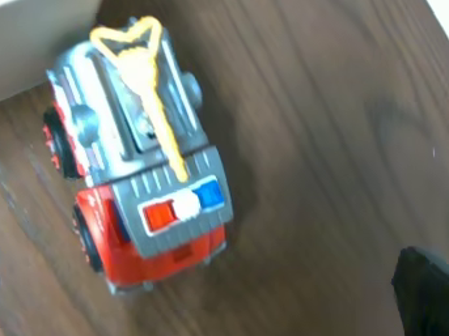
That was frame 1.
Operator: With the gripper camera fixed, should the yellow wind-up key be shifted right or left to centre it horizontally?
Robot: Right
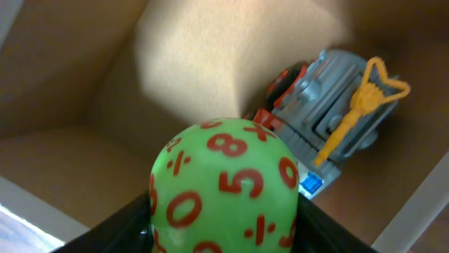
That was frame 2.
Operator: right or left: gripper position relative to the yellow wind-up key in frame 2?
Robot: Left
